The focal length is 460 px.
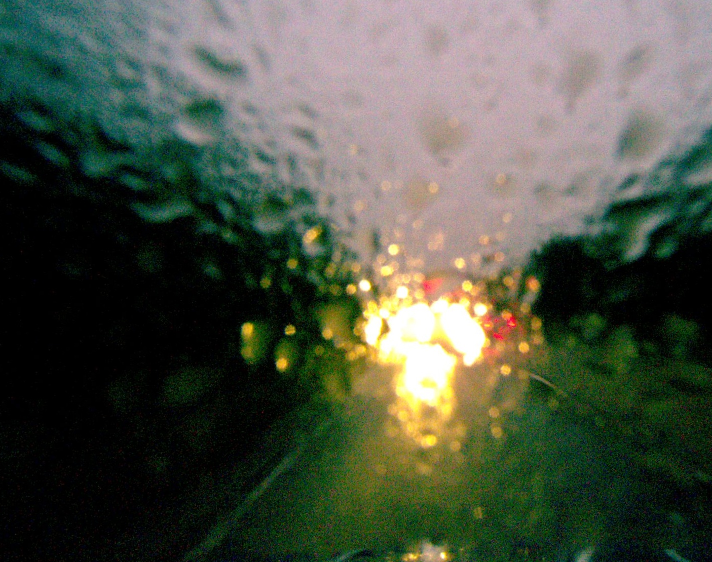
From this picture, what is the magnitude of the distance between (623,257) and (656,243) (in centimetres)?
329

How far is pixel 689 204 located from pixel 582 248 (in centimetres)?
1072

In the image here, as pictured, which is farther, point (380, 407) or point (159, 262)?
point (159, 262)

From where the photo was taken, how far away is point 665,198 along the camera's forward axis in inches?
864

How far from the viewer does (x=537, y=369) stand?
11.8 meters

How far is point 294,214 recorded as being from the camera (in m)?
58.9

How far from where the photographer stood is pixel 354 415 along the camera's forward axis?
7660 millimetres

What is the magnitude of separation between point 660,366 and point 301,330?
1821cm

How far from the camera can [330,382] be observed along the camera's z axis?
39.1 ft

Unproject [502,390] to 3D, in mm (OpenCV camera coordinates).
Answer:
(2979, 2231, 8976)

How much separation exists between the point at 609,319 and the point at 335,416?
2277cm

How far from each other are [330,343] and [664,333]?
76.0 feet

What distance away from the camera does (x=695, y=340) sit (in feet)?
52.2

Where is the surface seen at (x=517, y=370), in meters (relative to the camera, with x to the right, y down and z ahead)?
(4.35, 2.40, 11.82)

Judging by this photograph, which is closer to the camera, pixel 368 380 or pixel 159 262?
pixel 368 380

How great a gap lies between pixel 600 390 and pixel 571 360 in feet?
16.7

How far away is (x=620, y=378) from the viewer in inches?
372

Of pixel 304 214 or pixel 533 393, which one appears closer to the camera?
pixel 533 393

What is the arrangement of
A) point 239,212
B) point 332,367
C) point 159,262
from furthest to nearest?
1. point 239,212
2. point 159,262
3. point 332,367

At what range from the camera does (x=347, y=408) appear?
839 cm

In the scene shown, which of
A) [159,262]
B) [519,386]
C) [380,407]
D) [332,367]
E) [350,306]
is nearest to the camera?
[380,407]

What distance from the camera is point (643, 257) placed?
22632mm

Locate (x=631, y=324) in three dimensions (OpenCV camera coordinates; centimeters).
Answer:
(1448, 226, 2224)
